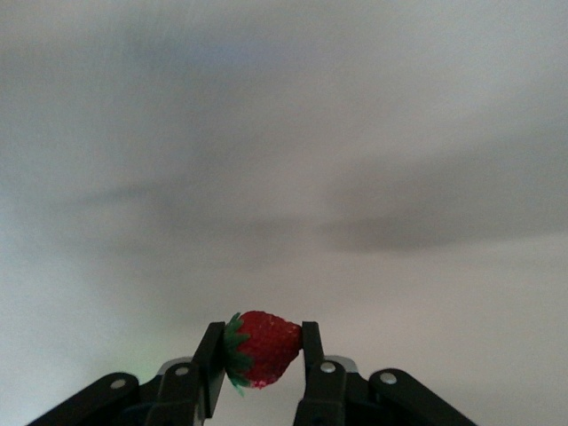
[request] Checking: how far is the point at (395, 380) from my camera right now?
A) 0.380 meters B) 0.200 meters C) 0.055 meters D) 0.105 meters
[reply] D
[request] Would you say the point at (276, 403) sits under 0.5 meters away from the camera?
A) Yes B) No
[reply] A
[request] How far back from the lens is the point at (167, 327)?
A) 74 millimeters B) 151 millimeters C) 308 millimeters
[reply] C
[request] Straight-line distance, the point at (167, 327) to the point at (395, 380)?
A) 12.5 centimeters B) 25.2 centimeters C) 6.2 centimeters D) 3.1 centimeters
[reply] B
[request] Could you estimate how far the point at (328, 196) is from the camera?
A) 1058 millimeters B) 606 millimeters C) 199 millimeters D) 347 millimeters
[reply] C
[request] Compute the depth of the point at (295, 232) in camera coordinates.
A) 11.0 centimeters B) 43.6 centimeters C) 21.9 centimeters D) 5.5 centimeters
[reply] C
